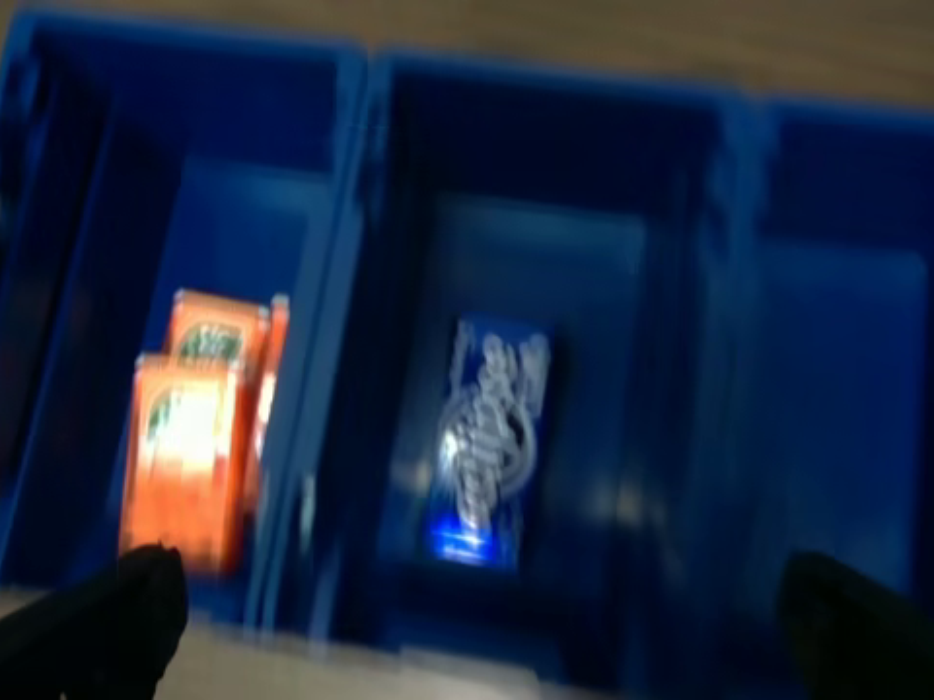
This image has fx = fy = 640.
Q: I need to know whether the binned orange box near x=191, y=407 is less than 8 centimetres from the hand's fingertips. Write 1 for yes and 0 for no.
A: 0
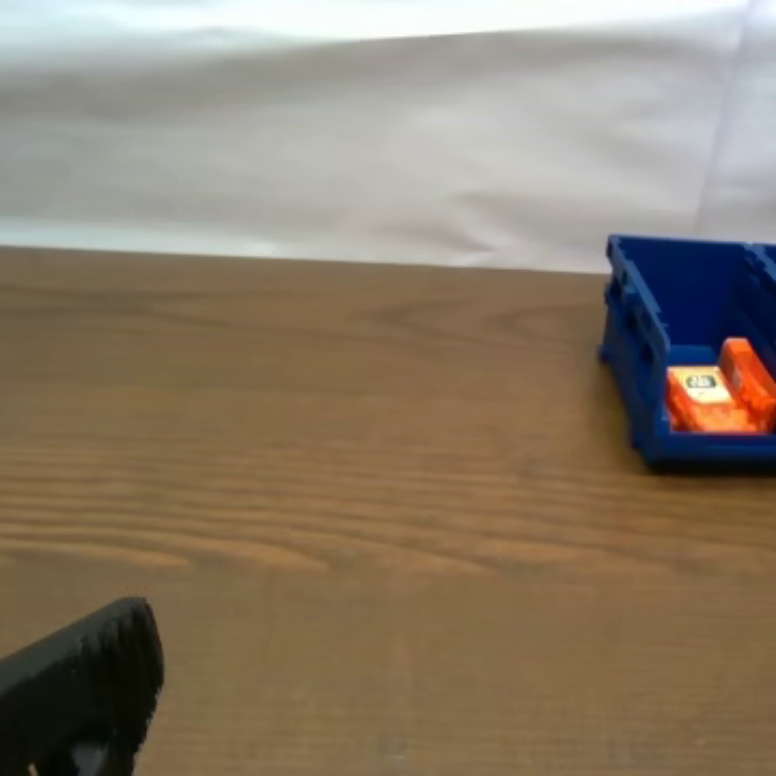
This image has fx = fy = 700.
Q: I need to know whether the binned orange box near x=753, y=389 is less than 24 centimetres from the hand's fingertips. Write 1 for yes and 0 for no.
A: 0
